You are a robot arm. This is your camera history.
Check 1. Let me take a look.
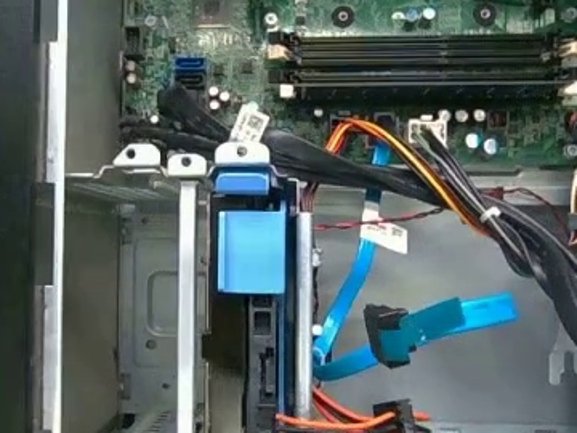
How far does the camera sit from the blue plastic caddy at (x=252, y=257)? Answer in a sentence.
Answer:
It's roughly 20.1 cm from the lens.
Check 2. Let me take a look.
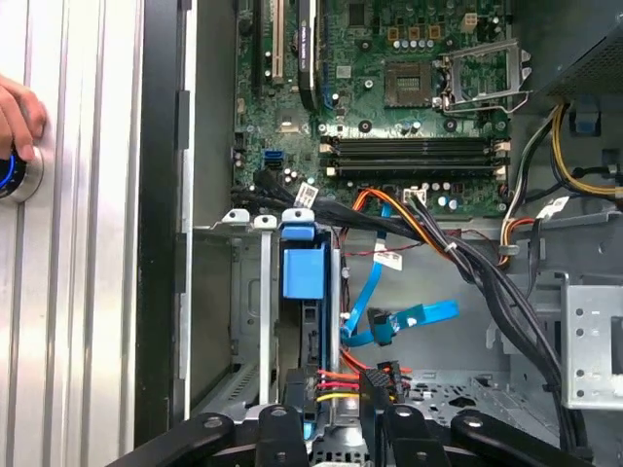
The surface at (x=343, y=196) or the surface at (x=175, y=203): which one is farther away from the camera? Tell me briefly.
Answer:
The surface at (x=343, y=196), I'd say.
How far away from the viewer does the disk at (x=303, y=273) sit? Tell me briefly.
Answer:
Somewhere near 20.7 cm.
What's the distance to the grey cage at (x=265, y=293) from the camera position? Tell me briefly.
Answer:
Depth: 21.1 cm.
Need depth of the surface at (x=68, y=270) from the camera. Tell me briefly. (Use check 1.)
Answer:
Roughly 26.5 cm.
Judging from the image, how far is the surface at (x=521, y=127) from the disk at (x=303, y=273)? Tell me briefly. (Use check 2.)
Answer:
Estimated: 26.5 cm.
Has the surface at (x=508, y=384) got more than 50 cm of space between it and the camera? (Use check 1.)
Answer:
no
